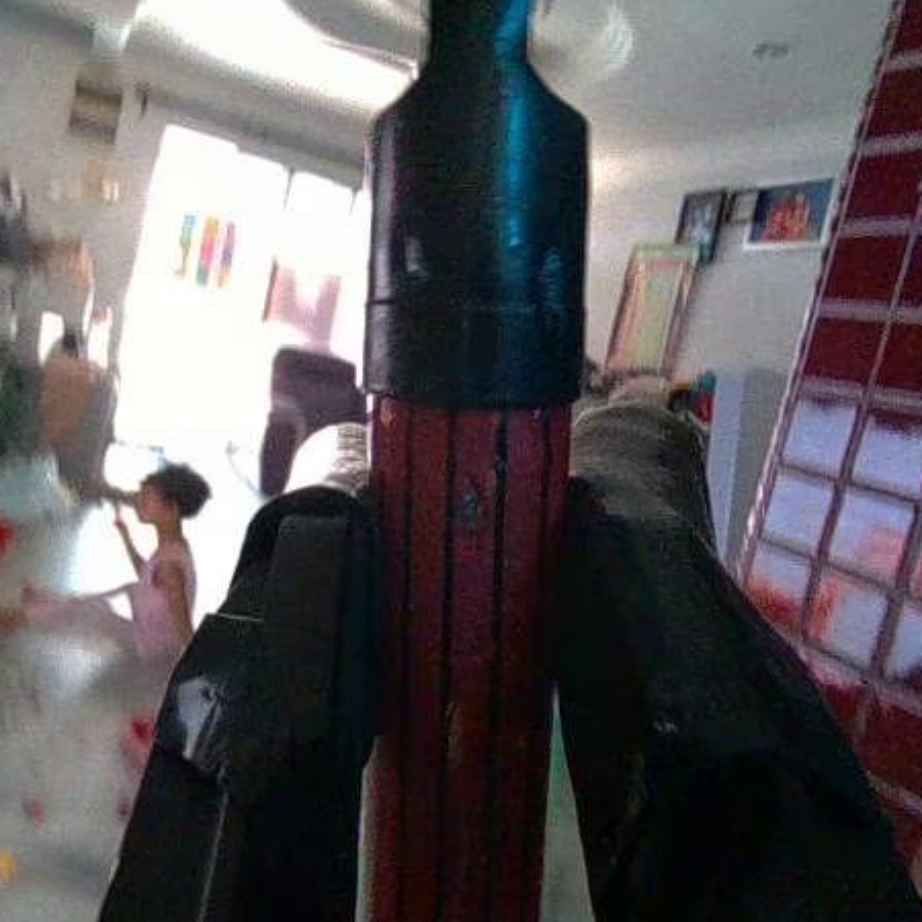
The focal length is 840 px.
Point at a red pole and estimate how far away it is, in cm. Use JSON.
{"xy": [480, 154], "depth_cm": 7.5}
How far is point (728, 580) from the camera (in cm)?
7.5
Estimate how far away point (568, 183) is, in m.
0.079
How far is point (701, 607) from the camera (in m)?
0.068
